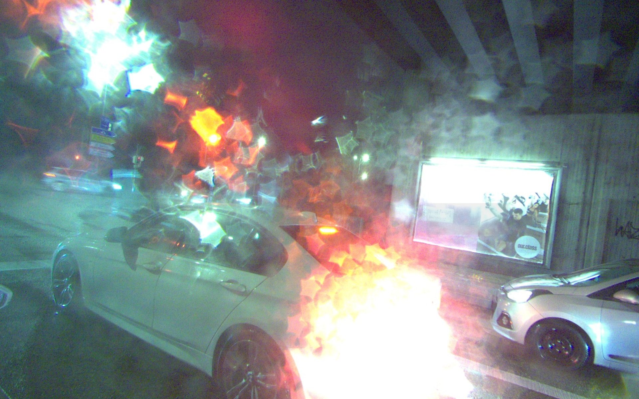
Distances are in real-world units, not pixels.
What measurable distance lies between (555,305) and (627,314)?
654 millimetres

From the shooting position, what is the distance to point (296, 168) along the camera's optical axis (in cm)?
2977

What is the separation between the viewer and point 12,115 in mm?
51003

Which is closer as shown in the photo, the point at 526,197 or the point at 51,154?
the point at 526,197

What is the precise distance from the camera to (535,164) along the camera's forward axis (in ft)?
29.6

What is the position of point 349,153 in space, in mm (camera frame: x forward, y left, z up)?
(35745, -3158, 5749)

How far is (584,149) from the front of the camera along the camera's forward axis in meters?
8.85

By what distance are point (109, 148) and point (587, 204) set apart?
93.8 feet

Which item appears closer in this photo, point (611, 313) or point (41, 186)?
point (611, 313)

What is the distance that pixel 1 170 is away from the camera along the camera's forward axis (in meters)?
42.0

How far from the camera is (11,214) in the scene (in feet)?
33.0

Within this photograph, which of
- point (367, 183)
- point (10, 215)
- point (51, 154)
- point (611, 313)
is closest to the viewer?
point (611, 313)

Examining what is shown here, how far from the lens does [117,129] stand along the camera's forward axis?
25.1 metres

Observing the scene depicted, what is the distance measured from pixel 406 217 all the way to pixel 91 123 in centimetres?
2413

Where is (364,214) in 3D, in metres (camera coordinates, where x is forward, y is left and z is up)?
(14.81, -1.96, -0.26)

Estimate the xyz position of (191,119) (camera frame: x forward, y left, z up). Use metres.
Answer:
(62.80, 24.72, 16.37)

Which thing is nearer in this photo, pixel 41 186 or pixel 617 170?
pixel 617 170

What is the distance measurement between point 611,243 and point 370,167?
28.7 meters

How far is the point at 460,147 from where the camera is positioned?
10.4 metres

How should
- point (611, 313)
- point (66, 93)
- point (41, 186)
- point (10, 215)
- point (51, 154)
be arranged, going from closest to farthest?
point (611, 313), point (10, 215), point (41, 186), point (66, 93), point (51, 154)

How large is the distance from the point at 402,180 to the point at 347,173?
26603 mm

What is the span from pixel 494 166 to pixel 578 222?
2.54m

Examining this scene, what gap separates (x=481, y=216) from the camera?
32.4 ft
